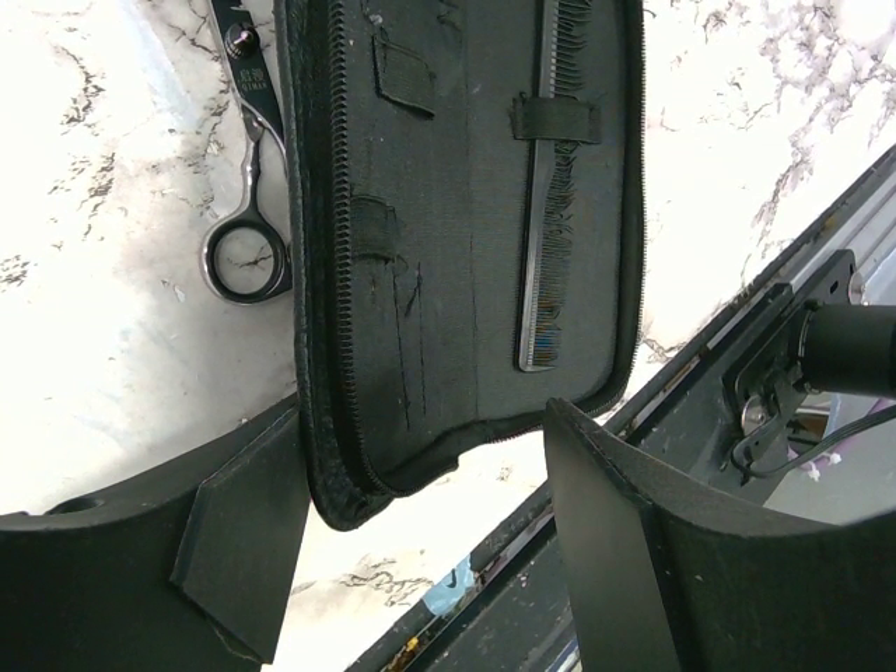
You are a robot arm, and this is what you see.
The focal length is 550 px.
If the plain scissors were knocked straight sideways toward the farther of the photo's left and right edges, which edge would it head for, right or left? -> right
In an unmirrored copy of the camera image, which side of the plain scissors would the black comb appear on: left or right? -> right
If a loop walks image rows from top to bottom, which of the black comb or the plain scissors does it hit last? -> the black comb
